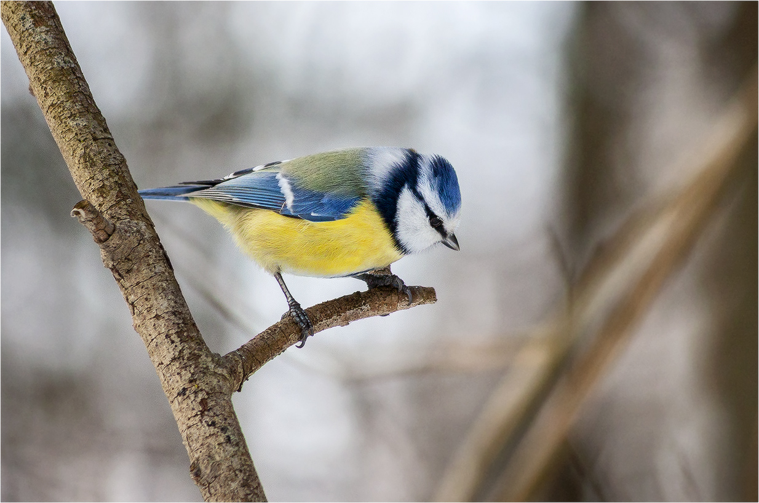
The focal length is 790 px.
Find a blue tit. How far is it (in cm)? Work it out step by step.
Location: (333, 213)
Endpoints: (139, 194), (458, 210)
Apparent size = √((458 - 139)² + (210 - 194)²) = 319 px
Actual size ≈ 10.6 cm
Distance from the camera = focal length × actual size / apparent size = 790 × 10.6 / 319 = 26.3 cm
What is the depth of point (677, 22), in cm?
37.3
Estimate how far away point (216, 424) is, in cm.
18.2
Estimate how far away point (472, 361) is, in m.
0.319
